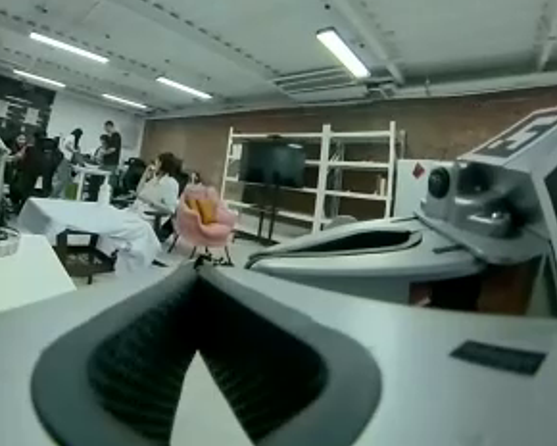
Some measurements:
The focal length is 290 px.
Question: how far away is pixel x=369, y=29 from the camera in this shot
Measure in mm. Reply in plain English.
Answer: The z-distance from the camera to pixel x=369, y=29 is 2639 millimeters.

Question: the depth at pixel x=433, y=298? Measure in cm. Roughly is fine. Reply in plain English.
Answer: Pixel x=433, y=298 is at a depth of 14 centimeters.

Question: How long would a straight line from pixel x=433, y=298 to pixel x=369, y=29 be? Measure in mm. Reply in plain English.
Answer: The real-world distance between pixel x=433, y=298 and pixel x=369, y=29 is approximately 3325 millimeters.

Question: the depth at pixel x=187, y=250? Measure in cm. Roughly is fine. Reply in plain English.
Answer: The z-distance from the camera to pixel x=187, y=250 is 353 centimeters.

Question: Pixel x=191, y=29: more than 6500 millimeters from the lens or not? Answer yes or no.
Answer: No

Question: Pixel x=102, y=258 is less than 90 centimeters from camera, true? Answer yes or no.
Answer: No

